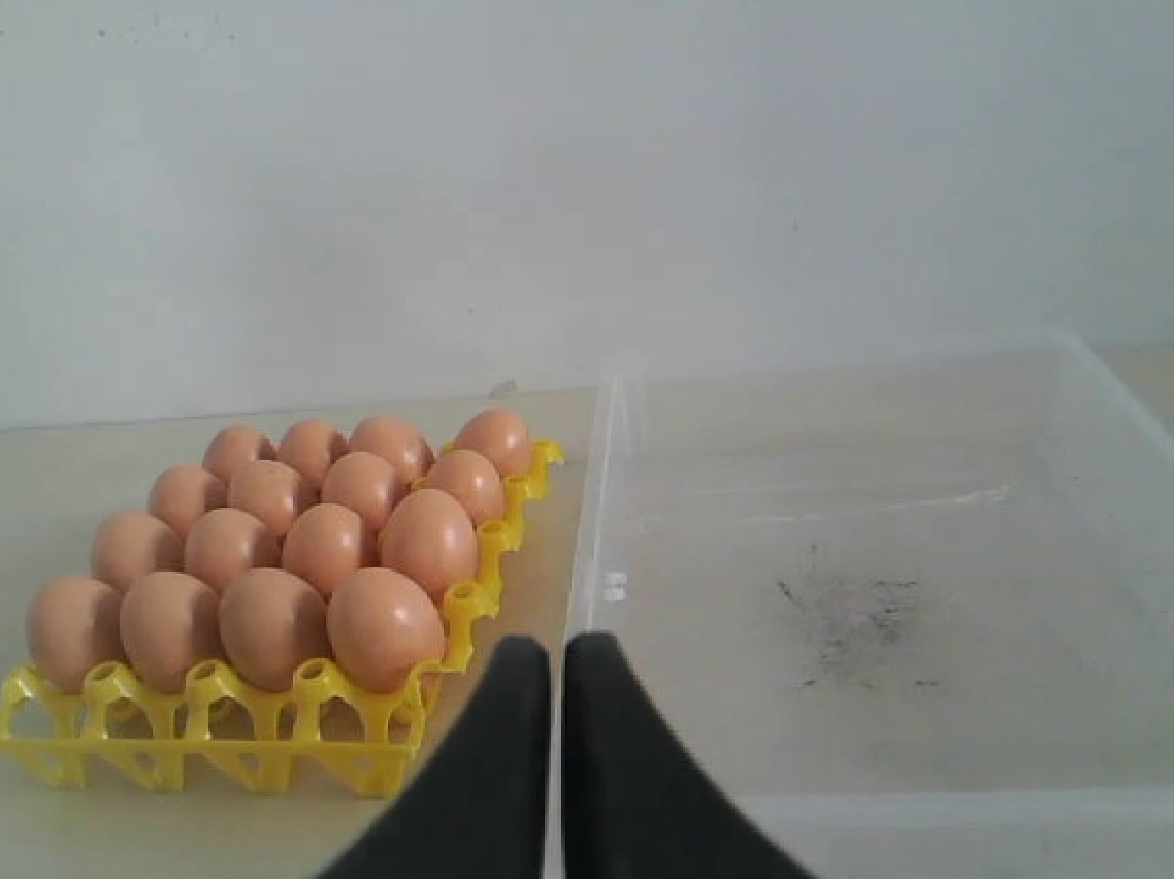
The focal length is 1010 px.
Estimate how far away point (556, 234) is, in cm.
66.2
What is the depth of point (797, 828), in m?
0.294
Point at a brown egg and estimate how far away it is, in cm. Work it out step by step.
Location: (386, 626)
Opposite edges: (336, 660), (424, 595)
Apparent size = sqrt((424 - 336)**2 + (660 - 595)**2) = 109 px
Physical size ~ 4.2 cm
Distance from the camera = focal length * physical size / apparent size = 1010 * 4.2 / 109 = 38.9 cm
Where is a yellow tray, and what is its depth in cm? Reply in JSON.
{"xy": [364, 735], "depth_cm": 41.7}
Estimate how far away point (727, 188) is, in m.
0.627
